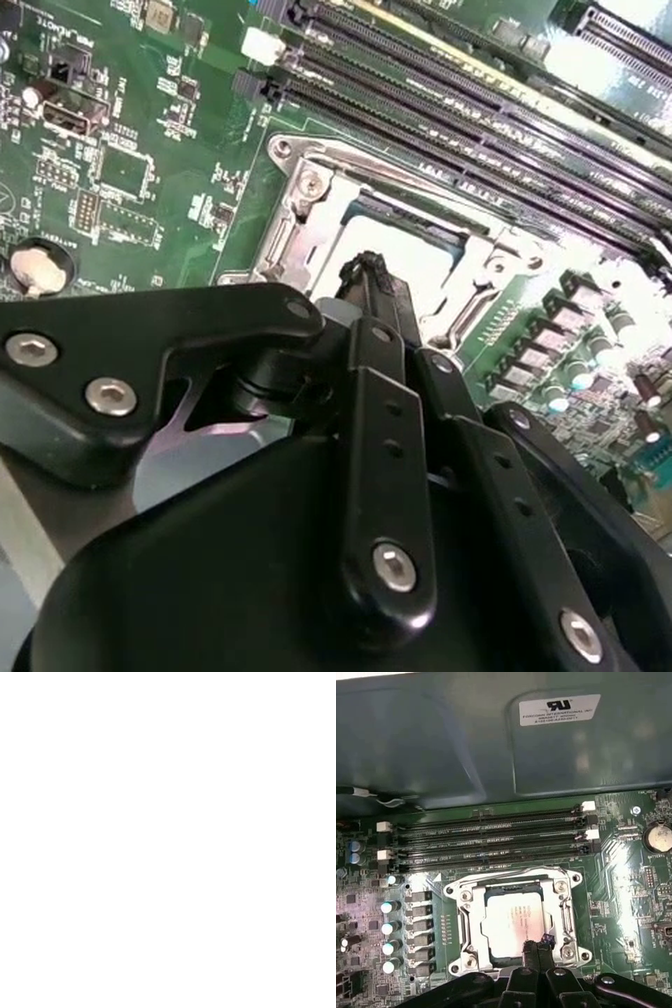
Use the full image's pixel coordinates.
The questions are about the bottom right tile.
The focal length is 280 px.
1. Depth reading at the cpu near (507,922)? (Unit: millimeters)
199
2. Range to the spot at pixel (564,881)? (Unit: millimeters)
202
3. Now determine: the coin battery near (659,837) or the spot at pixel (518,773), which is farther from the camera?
coin battery near (659,837)
